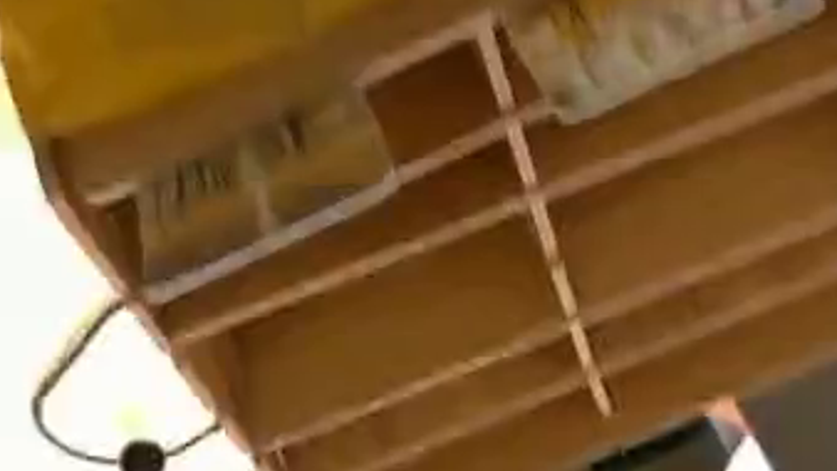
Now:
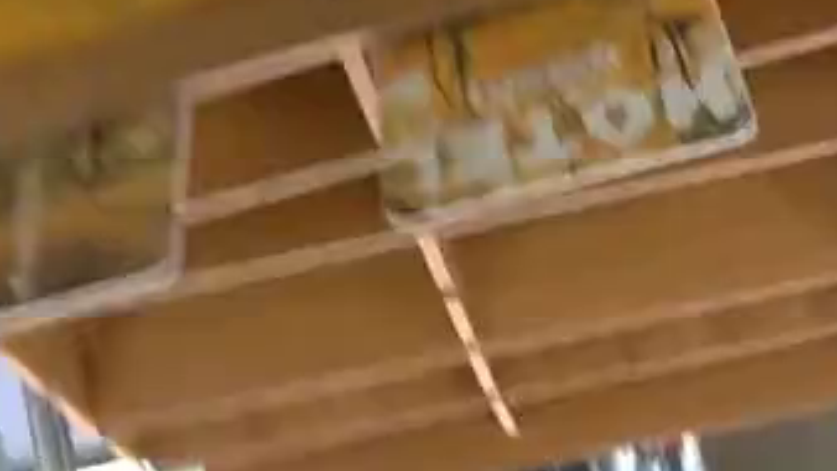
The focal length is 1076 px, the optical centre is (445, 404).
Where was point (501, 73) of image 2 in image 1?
[613, 8]
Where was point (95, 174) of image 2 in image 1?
[299, 145]
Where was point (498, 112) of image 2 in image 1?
[621, 30]
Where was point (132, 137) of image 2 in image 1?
[325, 113]
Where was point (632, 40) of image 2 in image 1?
out of view
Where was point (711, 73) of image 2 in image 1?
out of view
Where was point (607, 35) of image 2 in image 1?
out of view
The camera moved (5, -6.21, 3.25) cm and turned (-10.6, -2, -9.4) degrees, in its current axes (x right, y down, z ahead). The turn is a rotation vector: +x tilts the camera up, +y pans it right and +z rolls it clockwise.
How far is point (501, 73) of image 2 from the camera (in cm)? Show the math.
Same point in image 1: (613, 8)
Lens distortion: small
Corrected for the turn = (613, 8) rotated by (10.6, 2, 9.4) degrees = (755, -200)
Shift in y = -200 - 73 = -273 px
Pixels from centre = -200 - 404 = -604 px
Depth = (focal length * move down - pixels from centre * move ahead) / shift = (1076 * (-6.21) - (-604) * 3.25) / (-273) = (-6681.96 - (-1963)) / (-273) = -4718.96 / (-273) = 17.3 cm
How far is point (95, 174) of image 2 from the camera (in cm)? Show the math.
Same point in image 1: (299, 145)
Lens distortion: small
Corrected for the turn = (299, 145) rotated by (10.6, 2, 9.4) degrees = (393, -95)
Shift in x = 393 - 95 = 298 px
Pixels from centre = 393 - 445 = -52 px
Depth = (focal length * move right - pixels from centre * move ahead) / shift = (1076 * 5 - (-52) * 3.25) / 298 = (5380 - (-169)) / 298 = 5549 / 298 = 18.6 cm
